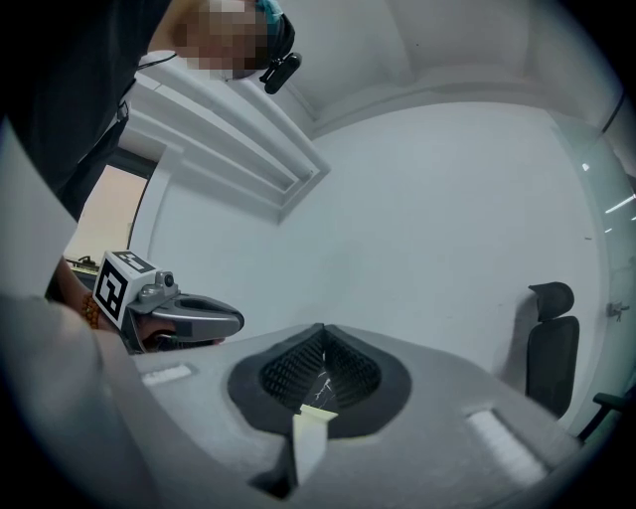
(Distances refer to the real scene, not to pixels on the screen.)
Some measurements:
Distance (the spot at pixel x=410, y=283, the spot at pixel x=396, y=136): 1.106 metres
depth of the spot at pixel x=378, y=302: 0.805 metres
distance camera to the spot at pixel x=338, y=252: 1.019 metres
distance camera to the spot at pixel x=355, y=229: 0.984 metres
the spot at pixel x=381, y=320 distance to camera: 0.772 metres
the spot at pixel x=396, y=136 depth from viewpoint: 0.938 metres
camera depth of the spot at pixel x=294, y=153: 1.132 metres
